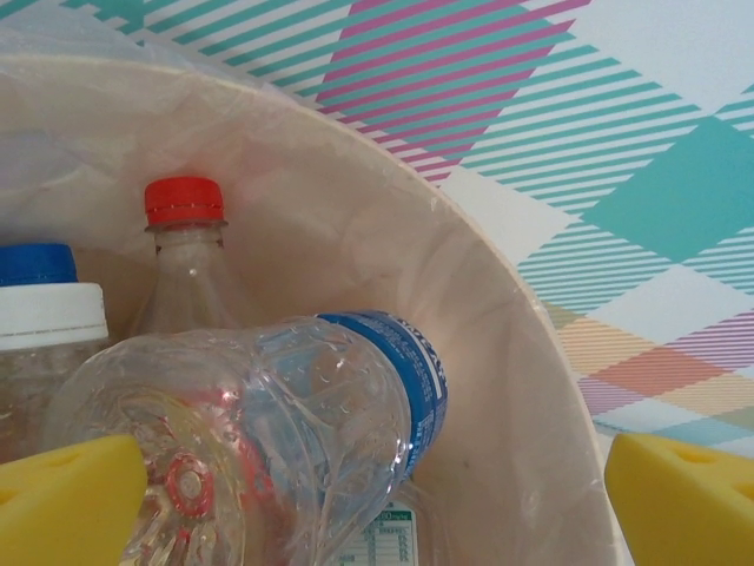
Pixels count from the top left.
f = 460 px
Keeping the gripper fixed, which way in the image must the red cap @ column 173, row 199 be moved to line up with it: left or right?
Answer:
right
To end up at the red cap @ column 173, row 199, should the bin @ column 338, row 226 be nudged left or right?
Answer:
left
Would a 23cm forward shift leave the gripper's fingertips short of the bin @ column 338, row 226? Write 1 for yes and 0 for no.
Answer:
0
